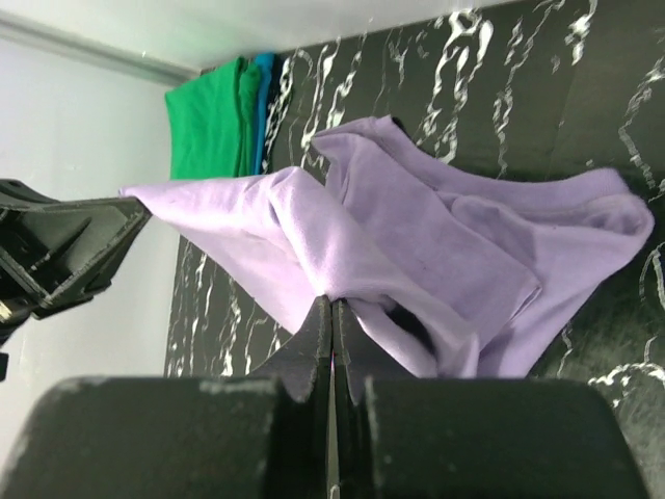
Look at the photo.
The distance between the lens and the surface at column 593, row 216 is 22 cm.
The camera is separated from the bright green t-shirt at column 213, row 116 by 54 cm.
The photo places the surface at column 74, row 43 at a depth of 57 cm.
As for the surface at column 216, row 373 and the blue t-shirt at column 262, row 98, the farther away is the surface at column 216, row 373.
